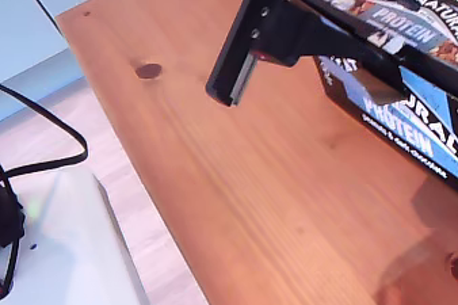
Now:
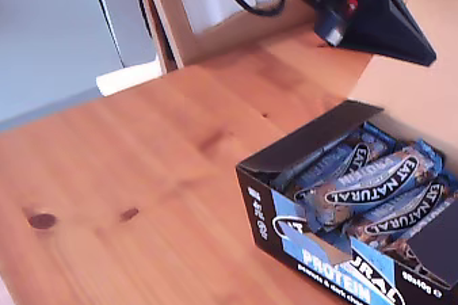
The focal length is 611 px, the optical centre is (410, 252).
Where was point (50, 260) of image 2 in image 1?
[158, 109]
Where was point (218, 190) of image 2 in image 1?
hidden
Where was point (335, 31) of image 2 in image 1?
out of view
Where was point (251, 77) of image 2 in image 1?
out of view
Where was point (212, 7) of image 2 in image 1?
out of view
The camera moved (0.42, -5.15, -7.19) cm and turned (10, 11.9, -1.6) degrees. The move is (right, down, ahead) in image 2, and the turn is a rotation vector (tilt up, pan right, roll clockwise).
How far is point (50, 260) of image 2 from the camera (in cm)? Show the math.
Match in image 1: (158, 109)
Lens distortion: small
With the camera's turn undone = (158, 109) rotated by (-10, -11.9, 1.6) degrees = (6, 199)
Parallax in y = 199 - 260 = -61 px
Pixels from centre = 199 - 252 = -53 px
Depth = (focal length · move down - pixels from centre · move ahead) / parallax = (611 · (-5.15) - (-53) · (-7.19)) / (-61) = (-3146.65 - 381.07) / (-61) = -3527.72 / (-61) = 57.8 cm
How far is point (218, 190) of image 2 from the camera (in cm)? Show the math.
Match in image 1: hidden, so can't triangulate
Depth ≈ 65.7 cm
